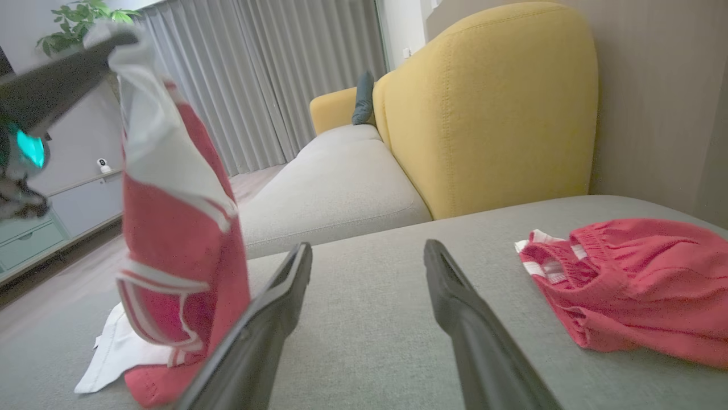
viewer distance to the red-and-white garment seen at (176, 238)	183 mm.
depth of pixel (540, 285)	257 mm.
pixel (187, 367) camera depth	252 mm.
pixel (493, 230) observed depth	386 mm.
